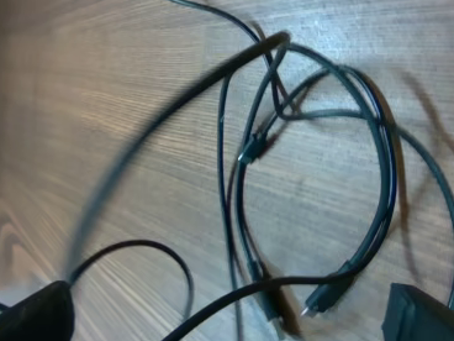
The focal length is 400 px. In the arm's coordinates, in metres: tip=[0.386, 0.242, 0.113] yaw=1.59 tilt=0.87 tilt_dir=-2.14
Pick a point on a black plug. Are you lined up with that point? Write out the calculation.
Black plug: at (322, 299)
Spot straight below the gripper: (425, 235)
Offset right in the image ≈ -0.054 m
Offset up in the image ≈ -0.043 m
Image right, in the arm's axes = (cos(yaw), sin(yaw)) = (cos(1.59), sin(1.59)) = (-0.019, 1.000)
Image up, in the arm's axes = (-sin(yaw), cos(yaw)) = (-1.000, -0.019)
Move = offset right × image right + offset up × image up = -0.054 × (-0.019, 1.000) + (-0.043) × (-1.000, -0.019) = (0.044, -0.053) m
New position = tip + move = (0.386, 0.242) + (0.044, -0.053) = (0.430, 0.189) m
Distance to move = √(0.044² + (-0.053)²) = 0.069 m
Lined up (within 0.02 m)? 0.069 ≥ 0.02, so no
